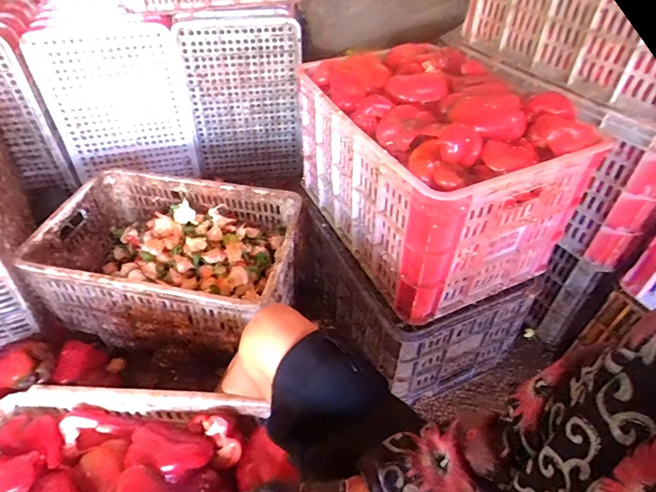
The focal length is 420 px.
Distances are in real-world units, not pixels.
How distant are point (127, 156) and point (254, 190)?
0.53m

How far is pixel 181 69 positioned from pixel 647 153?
3.583ft

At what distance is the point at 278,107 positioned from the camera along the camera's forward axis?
1.30 meters

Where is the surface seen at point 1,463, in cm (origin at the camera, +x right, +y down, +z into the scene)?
(-44.5, 29.7, 57.2)

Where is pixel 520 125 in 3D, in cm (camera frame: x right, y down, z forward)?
(28.8, -18.0, 62.7)

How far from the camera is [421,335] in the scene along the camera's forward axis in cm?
73.6

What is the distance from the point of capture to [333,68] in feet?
2.69

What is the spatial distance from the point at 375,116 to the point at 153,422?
58.5 centimetres

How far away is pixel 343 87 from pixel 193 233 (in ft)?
1.66

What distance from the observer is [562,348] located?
1.00m

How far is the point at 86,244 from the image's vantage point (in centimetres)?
102.9

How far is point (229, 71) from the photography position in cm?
119.6

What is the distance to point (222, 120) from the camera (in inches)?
51.17

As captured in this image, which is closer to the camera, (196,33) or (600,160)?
(600,160)

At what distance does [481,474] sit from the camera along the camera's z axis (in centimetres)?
38.6

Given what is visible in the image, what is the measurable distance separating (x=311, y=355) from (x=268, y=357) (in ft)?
0.20

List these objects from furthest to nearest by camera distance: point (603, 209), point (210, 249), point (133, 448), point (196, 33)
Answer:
1. point (196, 33)
2. point (210, 249)
3. point (603, 209)
4. point (133, 448)

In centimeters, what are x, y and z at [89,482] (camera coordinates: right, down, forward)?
(-33.8, 33.5, 59.3)

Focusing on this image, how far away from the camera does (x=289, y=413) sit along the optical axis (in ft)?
1.60

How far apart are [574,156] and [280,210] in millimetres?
652

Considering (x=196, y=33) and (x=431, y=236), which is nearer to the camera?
(x=431, y=236)

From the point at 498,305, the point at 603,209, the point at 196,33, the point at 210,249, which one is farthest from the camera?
the point at 196,33

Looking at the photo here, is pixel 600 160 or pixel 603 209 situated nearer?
pixel 600 160
